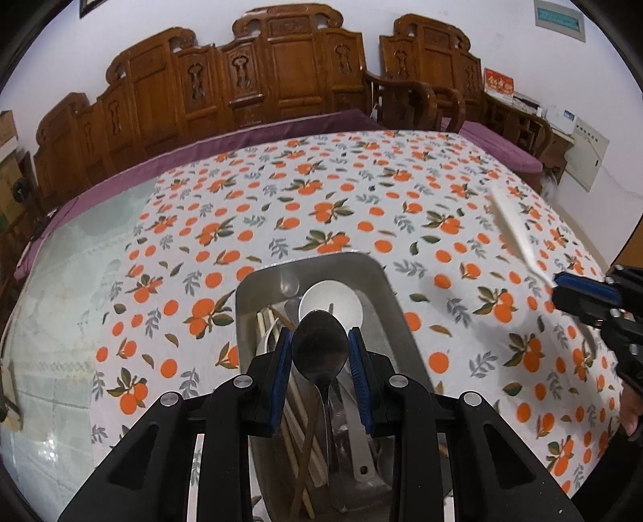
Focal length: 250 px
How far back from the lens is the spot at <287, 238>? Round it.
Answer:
31 cm.
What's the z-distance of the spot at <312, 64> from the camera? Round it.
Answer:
85 cm.
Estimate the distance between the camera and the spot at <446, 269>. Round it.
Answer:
26 cm.
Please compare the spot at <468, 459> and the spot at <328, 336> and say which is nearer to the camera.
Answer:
The spot at <468, 459>.
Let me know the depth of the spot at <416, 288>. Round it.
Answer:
25 cm.
